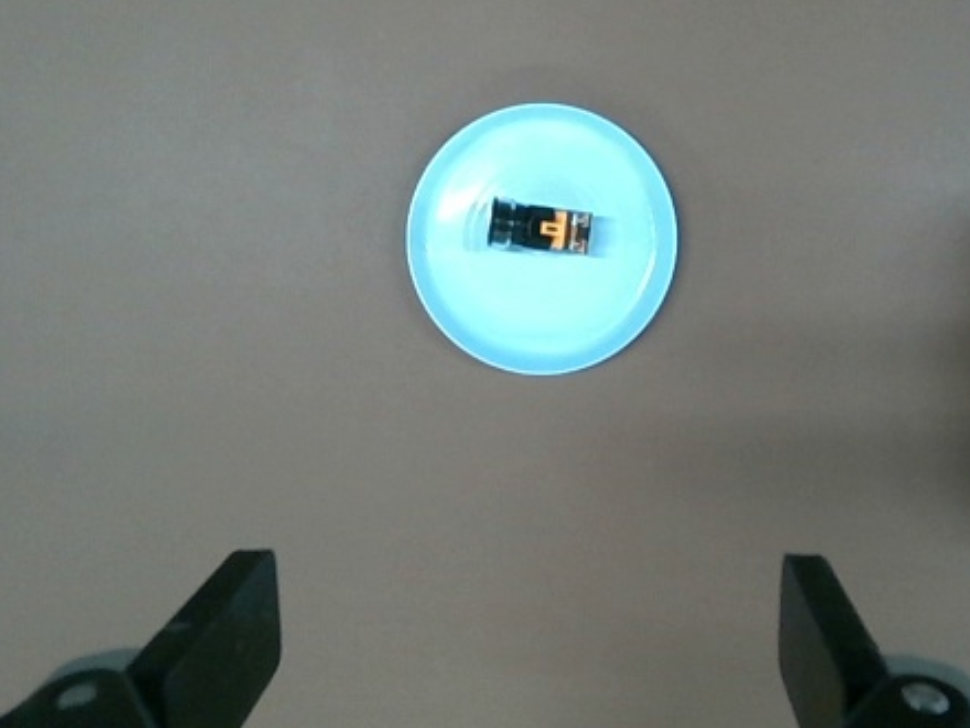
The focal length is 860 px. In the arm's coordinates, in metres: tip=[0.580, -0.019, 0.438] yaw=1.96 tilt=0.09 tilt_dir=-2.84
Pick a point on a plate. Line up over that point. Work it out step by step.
Plate: at (532, 329)
Spot straight below the gripper: (564, 370)
Gap right in the image: about -0.022 m
Gap up in the image: about 0.027 m
Image right, in the arm's axes = (cos(yaw), sin(yaw)) = (cos(1.96), sin(1.96)) = (-0.379, 0.925)
Image up, in the arm's axes = (-sin(yaw), cos(yaw)) = (-0.925, -0.379)
Move = gap right * image right + gap up * image up = -0.022 * (-0.379, 0.925) + 0.027 * (-0.925, -0.379) = (-0.017, -0.031) m
Target = tip + move = (0.580, -0.019) + (-0.017, -0.031) = (0.563, -0.050) m
Length of the move = sqrt((-0.017)^2 + (-0.031)^2) = 0.035 m
Lined up before the move (within 0.02 m)? 0.035 >= 0.02, so no
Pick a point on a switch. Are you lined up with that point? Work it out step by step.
Switch: at (545, 228)
Spot straight below the gripper: (564, 370)
Gap right in the image: about -0.010 m
Gap up in the image: about 0.096 m
Image right, in the arm's axes = (cos(yaw), sin(yaw)) = (cos(1.96), sin(1.96)) = (-0.379, 0.925)
Image up, in the arm's axes = (-sin(yaw), cos(yaw)) = (-0.925, -0.379)
Move = gap right * image right + gap up * image up = -0.010 * (-0.379, 0.925) + 0.096 * (-0.925, -0.379) = (-0.085, -0.046) m
Target = tip + move = (0.580, -0.019) + (-0.085, -0.046) = (0.495, -0.065) m
Length of the move = sqrt((-0.085)^2 + (-0.046)^2) = 0.097 m
Lined up (within 0.02 m)? 0.097 >= 0.02, so no
